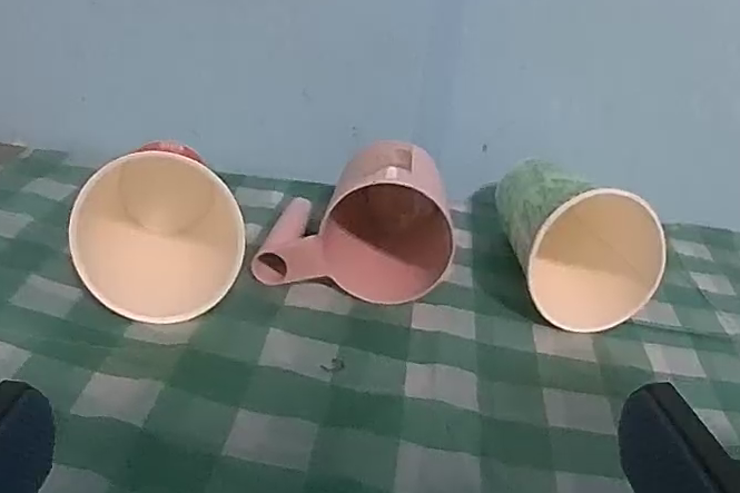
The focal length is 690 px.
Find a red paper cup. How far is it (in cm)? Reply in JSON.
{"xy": [157, 232], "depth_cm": 36.5}
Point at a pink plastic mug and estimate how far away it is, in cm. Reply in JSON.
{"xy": [388, 235], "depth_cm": 41.3}
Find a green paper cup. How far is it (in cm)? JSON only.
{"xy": [580, 244], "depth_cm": 42.0}
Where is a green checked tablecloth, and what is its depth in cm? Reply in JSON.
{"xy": [338, 472], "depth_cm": 25.5}
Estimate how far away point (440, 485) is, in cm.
25.4
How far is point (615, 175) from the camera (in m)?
0.525
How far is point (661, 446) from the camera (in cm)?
8.9
